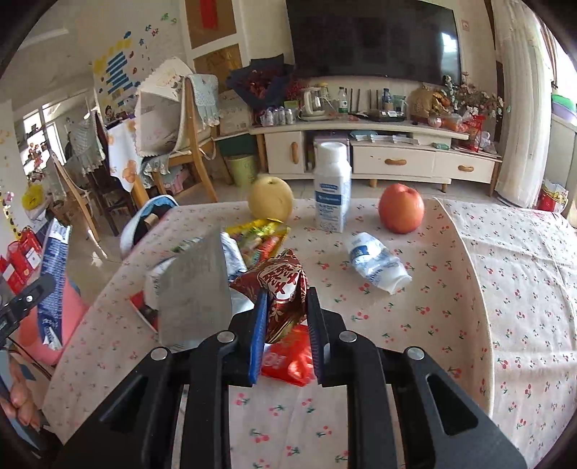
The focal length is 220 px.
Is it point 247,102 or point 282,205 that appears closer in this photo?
point 282,205

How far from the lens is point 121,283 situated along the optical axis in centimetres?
30.6

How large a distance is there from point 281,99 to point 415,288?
4.735 ft

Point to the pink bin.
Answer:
(68, 318)

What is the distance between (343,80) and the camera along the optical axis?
121.6 centimetres

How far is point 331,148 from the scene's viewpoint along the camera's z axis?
0.918ft

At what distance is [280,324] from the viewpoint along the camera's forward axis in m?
0.113

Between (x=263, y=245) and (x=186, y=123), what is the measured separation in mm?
1235

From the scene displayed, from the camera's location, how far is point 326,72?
116.5 cm

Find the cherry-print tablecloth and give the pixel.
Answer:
[505,288]

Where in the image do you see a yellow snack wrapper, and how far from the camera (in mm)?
[259, 238], 295 mm

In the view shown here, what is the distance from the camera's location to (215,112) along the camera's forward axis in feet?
4.108

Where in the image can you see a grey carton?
(194, 288)

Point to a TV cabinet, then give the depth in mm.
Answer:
(361, 155), 1241 mm

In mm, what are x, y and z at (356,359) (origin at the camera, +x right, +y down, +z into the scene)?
(22, 39, 63)

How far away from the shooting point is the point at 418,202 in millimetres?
295

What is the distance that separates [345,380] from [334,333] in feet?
0.069

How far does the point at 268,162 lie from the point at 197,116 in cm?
56.7

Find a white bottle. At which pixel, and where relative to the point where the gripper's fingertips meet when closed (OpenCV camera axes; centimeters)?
(331, 188), offset (5.8, -10.8, 17.5)

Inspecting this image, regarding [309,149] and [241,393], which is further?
[309,149]

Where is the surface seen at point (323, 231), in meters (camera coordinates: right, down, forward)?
(0.053, -0.012, 0.356)

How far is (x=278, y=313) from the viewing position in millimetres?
114
